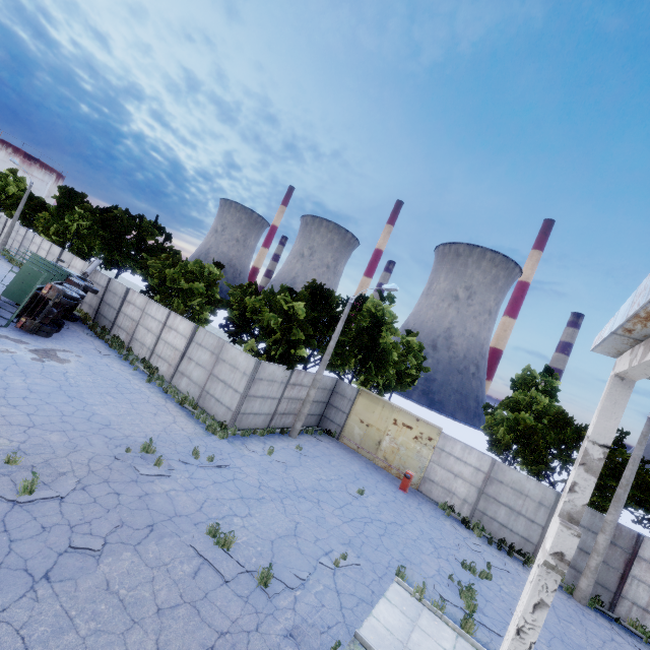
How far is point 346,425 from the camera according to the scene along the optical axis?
22125 millimetres

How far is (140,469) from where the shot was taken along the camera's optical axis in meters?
10.1

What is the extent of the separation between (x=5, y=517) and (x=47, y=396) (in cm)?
650

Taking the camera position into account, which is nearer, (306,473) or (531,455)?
(306,473)

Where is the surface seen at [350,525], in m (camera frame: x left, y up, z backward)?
(-0.98, -7.57, -12.26)

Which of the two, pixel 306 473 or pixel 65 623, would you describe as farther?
pixel 306 473

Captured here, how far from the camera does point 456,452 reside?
18.5 metres

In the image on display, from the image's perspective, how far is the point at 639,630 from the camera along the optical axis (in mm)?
13461

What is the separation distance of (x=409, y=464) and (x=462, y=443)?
3.38m

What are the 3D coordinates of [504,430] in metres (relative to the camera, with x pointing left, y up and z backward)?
(-13.37, -7.84, -24.23)

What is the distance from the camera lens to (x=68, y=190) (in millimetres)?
41062

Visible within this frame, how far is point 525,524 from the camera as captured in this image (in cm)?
1622

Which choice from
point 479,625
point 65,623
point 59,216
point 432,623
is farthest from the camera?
point 59,216

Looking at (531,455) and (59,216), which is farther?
(59,216)

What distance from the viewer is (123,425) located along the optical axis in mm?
12375

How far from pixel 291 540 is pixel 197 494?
328cm

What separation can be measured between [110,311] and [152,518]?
20.3 meters

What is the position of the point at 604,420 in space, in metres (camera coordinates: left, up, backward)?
(-4.94, -1.69, -5.74)

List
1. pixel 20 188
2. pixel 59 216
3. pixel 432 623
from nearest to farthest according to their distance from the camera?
1. pixel 432 623
2. pixel 59 216
3. pixel 20 188

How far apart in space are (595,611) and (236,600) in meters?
16.2

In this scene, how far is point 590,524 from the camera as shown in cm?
1502

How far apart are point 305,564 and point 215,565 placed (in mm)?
2678

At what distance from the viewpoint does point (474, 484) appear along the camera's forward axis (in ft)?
58.1
